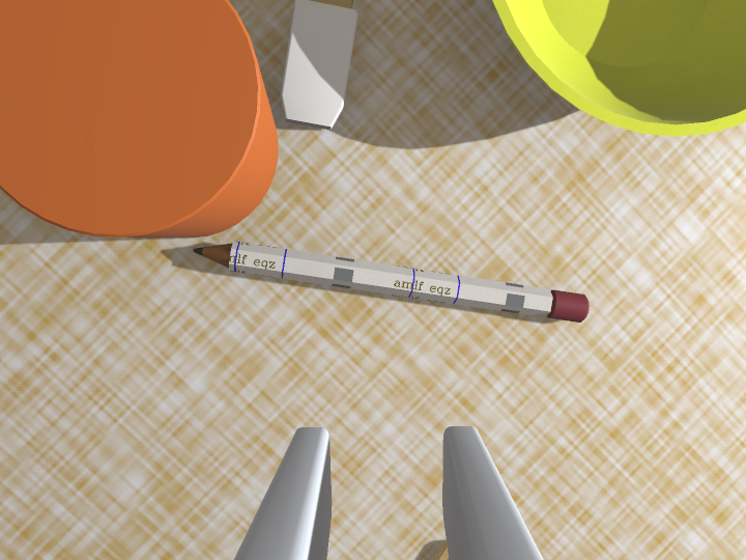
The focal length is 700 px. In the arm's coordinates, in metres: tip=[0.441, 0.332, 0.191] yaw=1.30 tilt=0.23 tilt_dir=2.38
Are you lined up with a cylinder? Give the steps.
Cylinder: at (133, 116)
Spot straight below the gripper: (350, 364)
Offset right in the image ≈ -0.042 m
Offset up in the image ≈ 0.059 m
Image right, in the arm's axes = (cos(yaw), sin(yaw)) = (cos(1.30), sin(1.30)) = (0.267, 0.964)
Image up, in the arm's axes = (-sin(yaw), cos(yaw)) = (-0.964, 0.267)
Move = offset right × image right + offset up × image up = -0.042 × (0.267, 0.964) + 0.059 × (-0.964, 0.267) = (-0.068, -0.025) m
Goal = tip + move = (0.441, 0.332) + (-0.068, -0.025) = (0.373, 0.307) m
Length of the move = √((-0.068)² + (-0.025)²) = 0.072 m
Lined up (within 0.02 m)? 0.072 ≥ 0.02, so no
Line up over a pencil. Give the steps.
Pencil: at (398, 280)
Spot straight below the gripper: (350, 364)
Offset right in the image ≈ 0.014 m
Offset up in the image ≈ 0.025 m
Image right, in the arm's axes = (cos(yaw), sin(yaw)) = (cos(1.30), sin(1.30)) = (0.267, 0.964)
Image up, in the arm's axes = (-sin(yaw), cos(yaw)) = (-0.964, 0.267)
Move = offset right × image right + offset up × image up = 0.014 × (0.267, 0.964) + 0.025 × (-0.964, 0.267) = (-0.020, 0.020) m
Goal = tip + move = (0.441, 0.332) + (-0.020, 0.020) = (0.421, 0.352) m
Length of the move = √((-0.020)² + 0.020²) = 0.028 m
Lined up before moving (within 0.02 m)? 0.028 ≥ 0.02, so no
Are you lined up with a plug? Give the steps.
Plug: at (318, 61)
Spot straight below the gripper: (350, 364)
Offset right in the image ≈ -0.008 m
Offset up in the image ≈ 0.086 m
Image right, in the arm's axes = (cos(yaw), sin(yaw)) = (cos(1.30), sin(1.30)) = (0.267, 0.964)
Image up, in the arm's axes = (-sin(yaw), cos(yaw)) = (-0.964, 0.267)
Move = offset right × image right + offset up × image up = -0.008 × (0.267, 0.964) + 0.086 × (-0.964, 0.267) = (-0.085, 0.015) m
Goal = tip + move = (0.441, 0.332) + (-0.085, 0.015) = (0.356, 0.347) m
Length of the move = √((-0.085)² + 0.015²) = 0.086 m
Lined up (within 0.02 m)? 0.086 ≥ 0.02, so no
